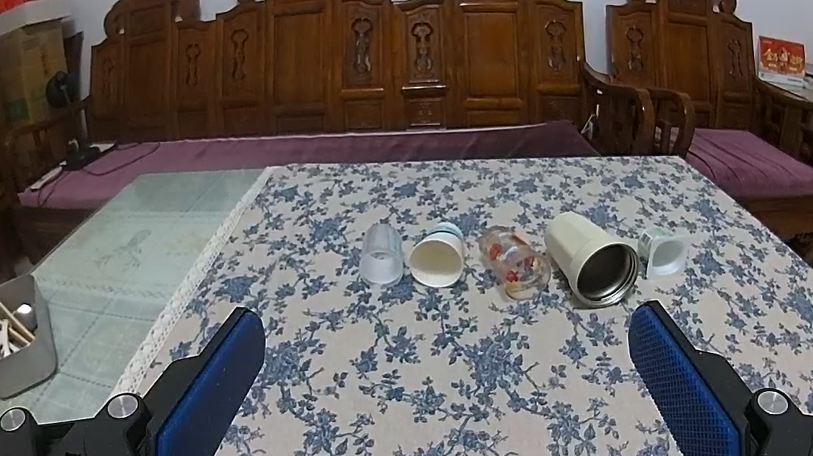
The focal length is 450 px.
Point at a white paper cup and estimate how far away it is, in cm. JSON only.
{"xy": [438, 257], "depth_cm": 58.3}
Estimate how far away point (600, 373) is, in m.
0.435
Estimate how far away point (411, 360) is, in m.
0.466
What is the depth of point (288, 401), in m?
0.402
